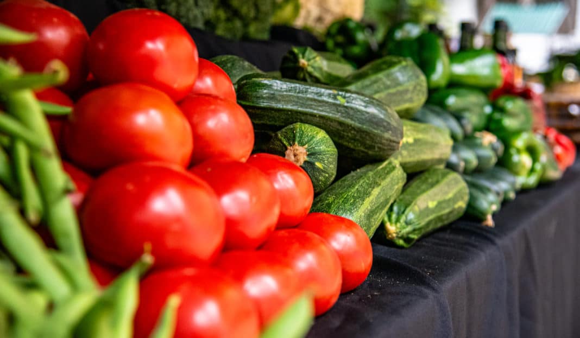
[request] distance camera the green bell pepper at <420, 51>
Measure in centimeters. Reply in plain English.
[reply] From where the picture was taken, the green bell pepper at <420, 51> is about 92.4 cm away.
[request] Depth to the red tomato at <152, 217>, please. Measure in centimeters. Reply in plain English.
[reply] The red tomato at <152, 217> lies at roughly 36.0 cm from the camera.
[request] farther from camera: the green zucchini at <323, 112> or the green bean at <26, 184>? Reply in plain English.
[reply] From the camera's viewpoint, the farther of the green zucchini at <323, 112> and the green bean at <26, 184> is the green zucchini.
